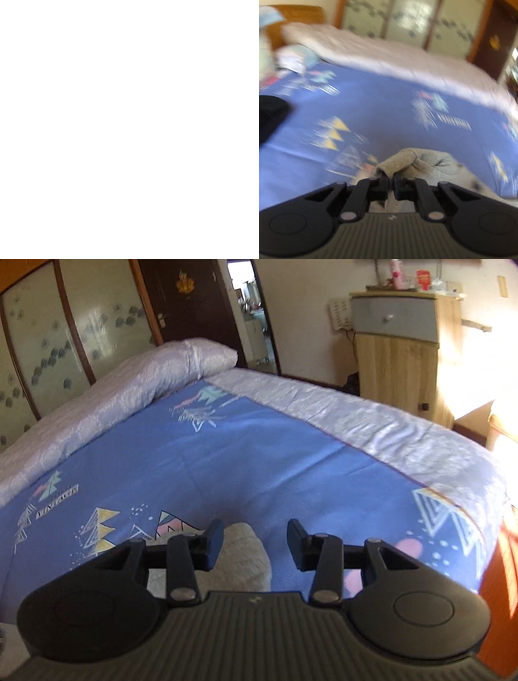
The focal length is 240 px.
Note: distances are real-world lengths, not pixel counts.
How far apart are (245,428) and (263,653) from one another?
15.70 inches

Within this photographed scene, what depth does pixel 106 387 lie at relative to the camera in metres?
0.910

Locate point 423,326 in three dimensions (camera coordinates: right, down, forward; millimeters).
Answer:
(555, -462, 549)

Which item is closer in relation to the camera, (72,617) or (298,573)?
(72,617)

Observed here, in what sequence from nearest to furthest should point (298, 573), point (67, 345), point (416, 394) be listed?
point (298, 573), point (416, 394), point (67, 345)

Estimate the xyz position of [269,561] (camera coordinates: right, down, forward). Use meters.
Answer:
(0.013, 0.085, 0.207)

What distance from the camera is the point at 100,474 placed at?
0.467 meters

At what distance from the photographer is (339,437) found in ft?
1.072

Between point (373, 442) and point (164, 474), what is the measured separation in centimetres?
32.4

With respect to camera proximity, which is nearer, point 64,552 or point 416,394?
point 64,552

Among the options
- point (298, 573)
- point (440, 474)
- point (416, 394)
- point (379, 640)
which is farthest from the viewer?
point (416, 394)

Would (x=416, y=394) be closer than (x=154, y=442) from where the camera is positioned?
No

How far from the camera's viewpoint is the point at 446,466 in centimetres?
22.2

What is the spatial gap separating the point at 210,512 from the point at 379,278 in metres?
1.282

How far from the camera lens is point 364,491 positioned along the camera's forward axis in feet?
0.787

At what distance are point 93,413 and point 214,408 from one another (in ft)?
1.534

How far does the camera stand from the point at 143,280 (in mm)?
1394

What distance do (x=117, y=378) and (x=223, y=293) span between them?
67.89 inches

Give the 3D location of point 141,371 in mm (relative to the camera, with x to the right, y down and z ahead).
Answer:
(-395, -330, 733)

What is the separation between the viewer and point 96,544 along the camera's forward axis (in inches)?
11.26

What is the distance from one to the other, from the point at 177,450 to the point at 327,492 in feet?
0.963

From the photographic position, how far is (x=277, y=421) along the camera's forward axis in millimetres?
413

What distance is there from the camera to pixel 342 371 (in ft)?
4.563
